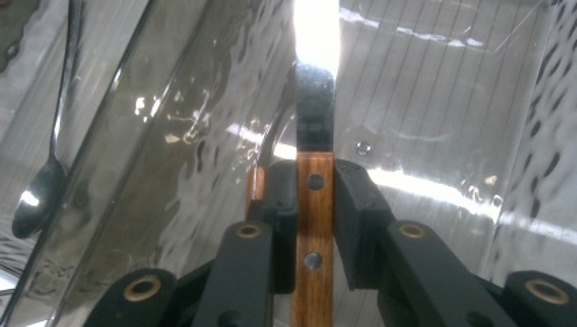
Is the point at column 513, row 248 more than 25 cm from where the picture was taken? no
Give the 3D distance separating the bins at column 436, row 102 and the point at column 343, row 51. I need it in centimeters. 6.4 cm
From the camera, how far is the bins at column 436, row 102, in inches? 6.6 in
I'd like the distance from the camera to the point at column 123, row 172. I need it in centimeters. 11.7 cm
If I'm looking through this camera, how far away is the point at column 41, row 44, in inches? 9.0 in
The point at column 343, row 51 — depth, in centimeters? 18.5 cm
